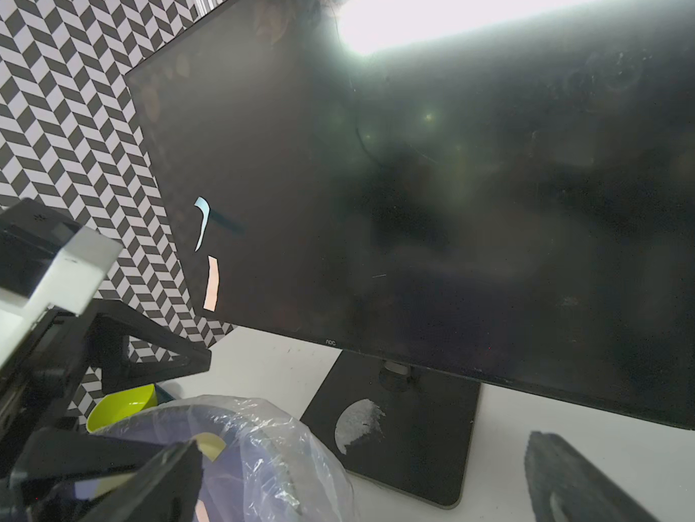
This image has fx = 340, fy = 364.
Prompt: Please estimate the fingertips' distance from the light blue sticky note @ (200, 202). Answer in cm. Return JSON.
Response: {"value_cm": 41.8}

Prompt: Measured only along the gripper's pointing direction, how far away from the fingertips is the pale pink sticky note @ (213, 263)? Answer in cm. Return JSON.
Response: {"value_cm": 35.8}

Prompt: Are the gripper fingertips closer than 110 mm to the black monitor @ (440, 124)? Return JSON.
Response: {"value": false}

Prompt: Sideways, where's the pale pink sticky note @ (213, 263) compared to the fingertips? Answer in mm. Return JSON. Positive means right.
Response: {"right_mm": -167}

